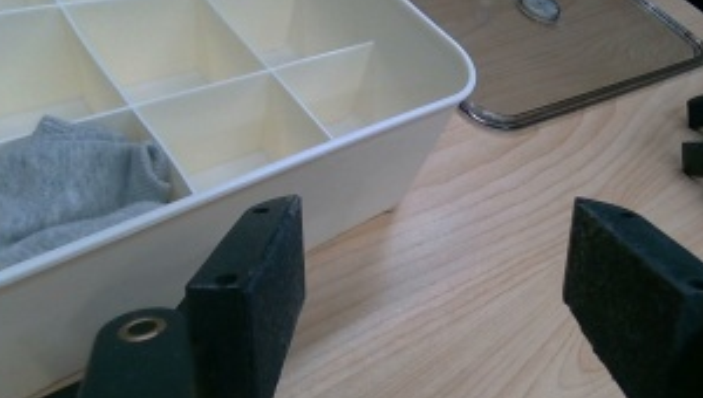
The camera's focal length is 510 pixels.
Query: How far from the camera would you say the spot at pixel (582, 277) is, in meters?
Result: 0.09 meters.
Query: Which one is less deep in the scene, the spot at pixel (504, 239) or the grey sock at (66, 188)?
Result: The grey sock at (66, 188).
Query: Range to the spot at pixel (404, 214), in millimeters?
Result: 248 millimeters.
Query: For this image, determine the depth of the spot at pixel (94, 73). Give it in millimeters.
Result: 210 millimeters.
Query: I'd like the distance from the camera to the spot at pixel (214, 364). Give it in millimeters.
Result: 71 millimeters.
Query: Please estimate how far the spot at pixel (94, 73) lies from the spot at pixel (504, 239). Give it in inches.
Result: 8 inches.
